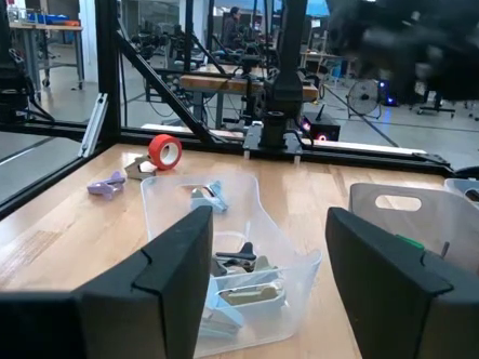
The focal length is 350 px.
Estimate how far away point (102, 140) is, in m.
0.772
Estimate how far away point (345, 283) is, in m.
0.090
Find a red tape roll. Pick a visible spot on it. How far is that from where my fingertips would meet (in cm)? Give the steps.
Where the fingertips would meet: at (274, 224), depth ~ 10.9 cm
Red tape roll: at (167, 146), depth ~ 66.6 cm
Ahead = object depth - fingertip depth = 66.6 - 10.9 = 55.7 cm
Right of the fingertips ~ -14.9 cm
Down from the fingertips ~ -5.3 cm
Total distance = sqrt(ahead**2 + right**2 + down**2) = sqrt(55.7**2 + (-14.9)**2 + (-5.3)**2) = 57.9 cm
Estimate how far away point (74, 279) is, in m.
0.356
